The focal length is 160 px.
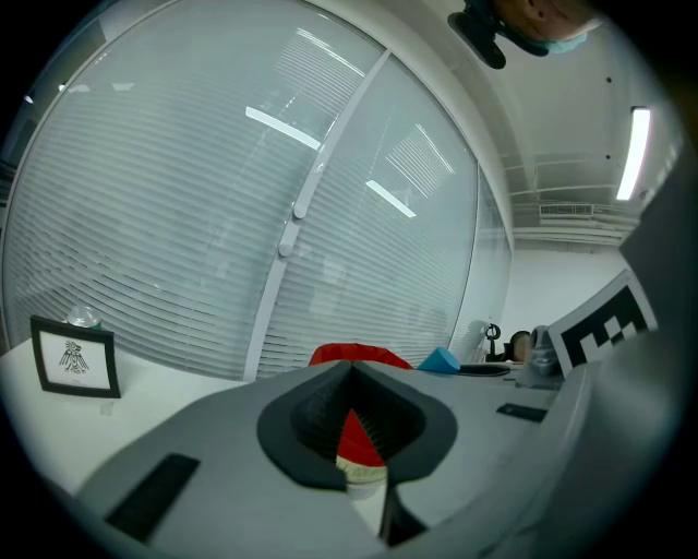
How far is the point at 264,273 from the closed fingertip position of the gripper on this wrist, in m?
0.33

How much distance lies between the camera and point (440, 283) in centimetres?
75.3

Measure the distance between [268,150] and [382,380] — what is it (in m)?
0.48

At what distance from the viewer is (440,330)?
822 mm

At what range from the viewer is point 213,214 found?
0.28 metres

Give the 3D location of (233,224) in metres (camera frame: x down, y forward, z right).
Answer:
(-0.116, 0.306, -0.251)

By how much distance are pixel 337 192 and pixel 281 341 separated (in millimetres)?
421

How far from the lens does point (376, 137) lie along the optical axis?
467mm

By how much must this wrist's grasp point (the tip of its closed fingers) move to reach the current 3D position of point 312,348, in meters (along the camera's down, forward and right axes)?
(0.146, 0.324, -0.112)

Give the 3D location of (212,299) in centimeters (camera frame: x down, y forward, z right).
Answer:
(4.8, 29.7, -30.0)

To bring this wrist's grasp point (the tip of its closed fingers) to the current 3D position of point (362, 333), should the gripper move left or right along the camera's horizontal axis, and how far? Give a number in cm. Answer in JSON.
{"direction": "right", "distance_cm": 3.5}

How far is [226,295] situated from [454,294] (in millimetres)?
1042

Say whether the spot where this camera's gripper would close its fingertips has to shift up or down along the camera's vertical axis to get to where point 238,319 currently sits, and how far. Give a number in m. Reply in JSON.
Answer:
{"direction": "down", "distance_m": 0.043}

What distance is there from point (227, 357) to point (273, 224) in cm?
33.9

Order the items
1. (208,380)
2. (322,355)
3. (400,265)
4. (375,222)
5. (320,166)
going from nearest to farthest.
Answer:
(322,355) → (208,380) → (320,166) → (375,222) → (400,265)

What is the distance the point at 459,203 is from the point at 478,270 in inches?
21.88

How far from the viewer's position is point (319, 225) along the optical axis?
406 millimetres

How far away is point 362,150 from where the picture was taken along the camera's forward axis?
0.45m

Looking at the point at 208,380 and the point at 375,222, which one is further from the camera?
the point at 375,222

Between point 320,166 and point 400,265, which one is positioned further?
point 400,265

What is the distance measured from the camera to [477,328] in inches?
49.11

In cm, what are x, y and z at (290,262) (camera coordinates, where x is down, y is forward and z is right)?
(-3.6, 38.0, -14.1)

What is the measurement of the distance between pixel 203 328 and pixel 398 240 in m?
0.62

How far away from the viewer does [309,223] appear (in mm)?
392

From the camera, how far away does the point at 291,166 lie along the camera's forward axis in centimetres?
35.2

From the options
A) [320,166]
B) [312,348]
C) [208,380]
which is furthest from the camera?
[312,348]

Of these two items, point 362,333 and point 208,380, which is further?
point 362,333
